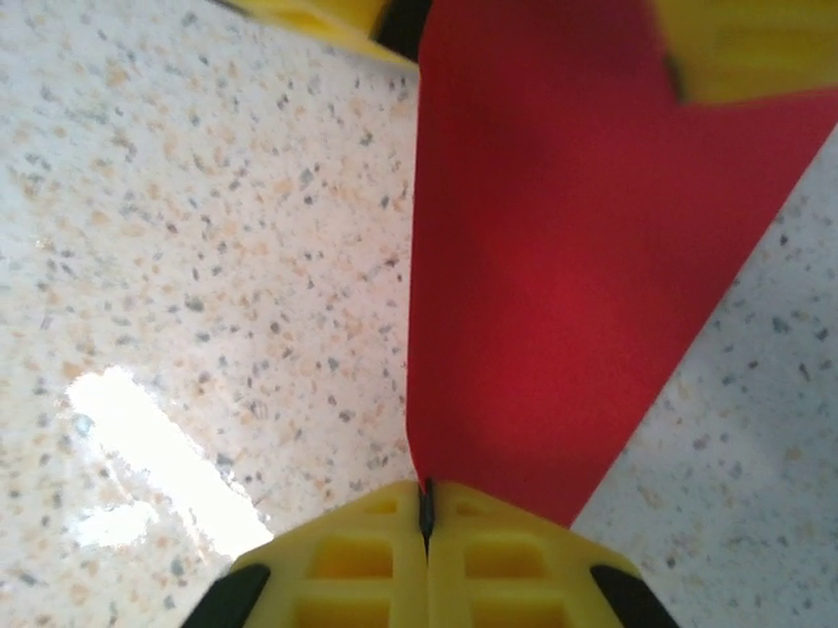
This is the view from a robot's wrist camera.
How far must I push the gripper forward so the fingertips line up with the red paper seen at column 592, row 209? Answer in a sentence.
Measured along the approach axis, the fingertips are short of the red paper seen at column 592, row 209 by 5.3 centimeters.

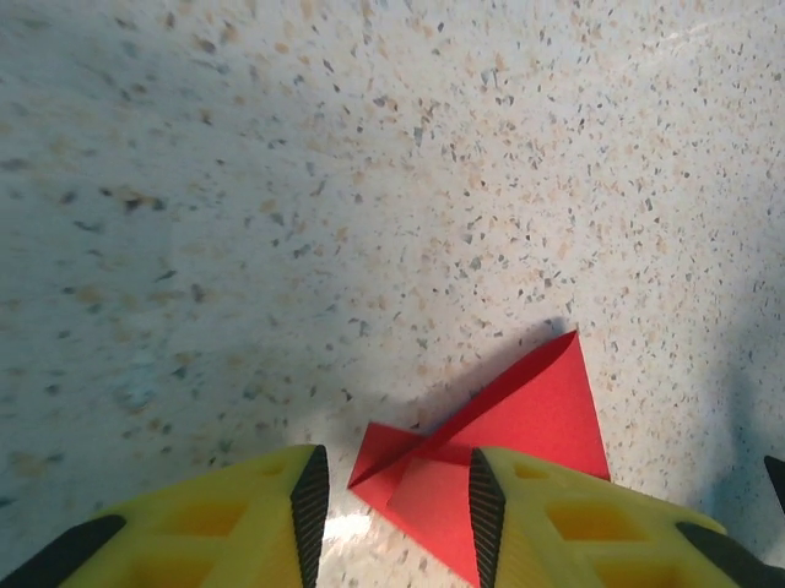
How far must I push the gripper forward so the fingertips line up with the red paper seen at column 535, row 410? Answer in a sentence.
Measured along the approach axis, the fingertips are short of the red paper seen at column 535, row 410 by 3.6 centimeters.

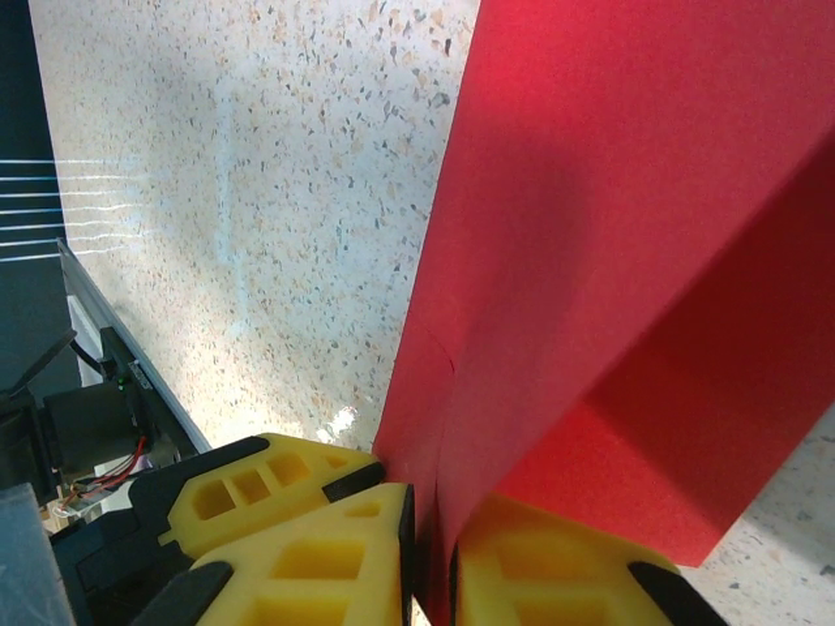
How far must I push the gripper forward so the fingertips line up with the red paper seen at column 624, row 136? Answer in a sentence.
Measured along the approach axis, the fingertips are short of the red paper seen at column 624, row 136 by 1.6 centimeters.

